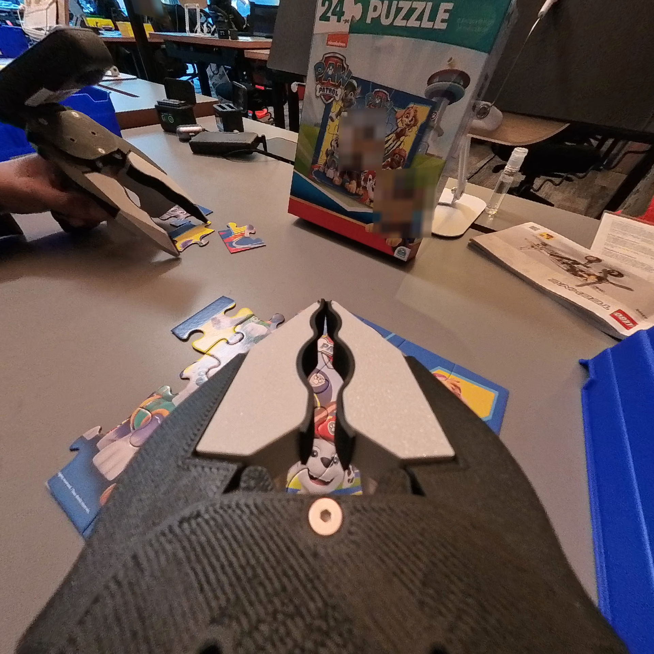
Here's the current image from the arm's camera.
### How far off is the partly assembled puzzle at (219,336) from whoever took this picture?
Looking through the camera, the partly assembled puzzle at (219,336) is about 24.2 cm away.

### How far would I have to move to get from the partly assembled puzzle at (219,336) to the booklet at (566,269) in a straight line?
A straight line from the partly assembled puzzle at (219,336) to the booklet at (566,269) would be 39.7 cm long.

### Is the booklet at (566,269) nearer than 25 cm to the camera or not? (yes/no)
no

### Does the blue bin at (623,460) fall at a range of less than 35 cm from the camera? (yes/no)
yes

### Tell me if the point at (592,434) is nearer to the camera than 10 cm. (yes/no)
no

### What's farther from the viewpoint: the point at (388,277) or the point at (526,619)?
Comparing the point at (526,619) and the point at (388,277), the more distant object is the point at (388,277).

